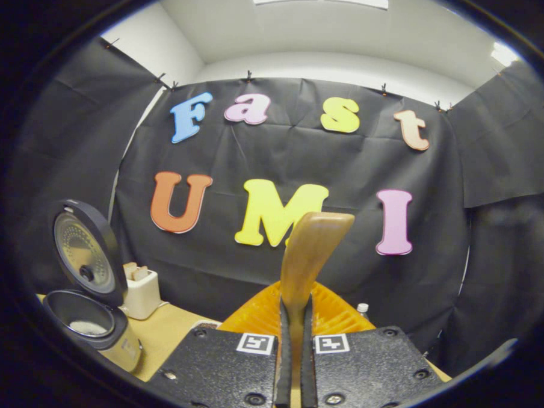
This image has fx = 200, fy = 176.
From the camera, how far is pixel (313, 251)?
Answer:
9.5 centimeters
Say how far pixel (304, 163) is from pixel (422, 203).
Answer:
56.4 centimeters
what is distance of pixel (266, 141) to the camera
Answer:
84.5 centimeters
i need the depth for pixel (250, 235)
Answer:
75.6 centimeters
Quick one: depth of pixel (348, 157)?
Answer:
77.9 centimeters
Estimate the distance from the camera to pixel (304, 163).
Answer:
80.6 centimeters
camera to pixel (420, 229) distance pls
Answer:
62.8 centimeters
